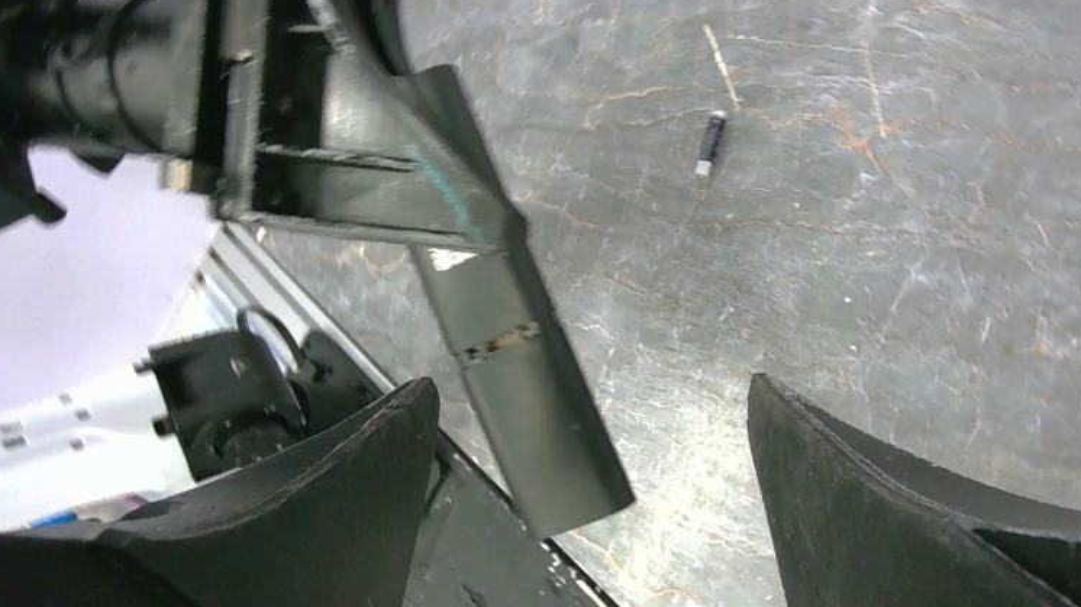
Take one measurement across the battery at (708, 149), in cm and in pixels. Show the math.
Real size: about 4.2 cm
Opposite edges: (702, 175), (719, 111)
Size in pixels = sqrt((719 - 702)^2 + (175 - 111)^2) = 66 px
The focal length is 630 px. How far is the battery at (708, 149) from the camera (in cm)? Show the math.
Depth = focal length * real size / size in pixels = 630 * 4.2 / 66 = 40.1 cm
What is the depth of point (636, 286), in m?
0.400
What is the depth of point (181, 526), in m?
0.065
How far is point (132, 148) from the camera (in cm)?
22.2
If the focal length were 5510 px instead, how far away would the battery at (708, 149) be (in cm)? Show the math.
Depth = focal length * real size / size in pixels = 5510 * 4.2 / 66 = 350.6 cm
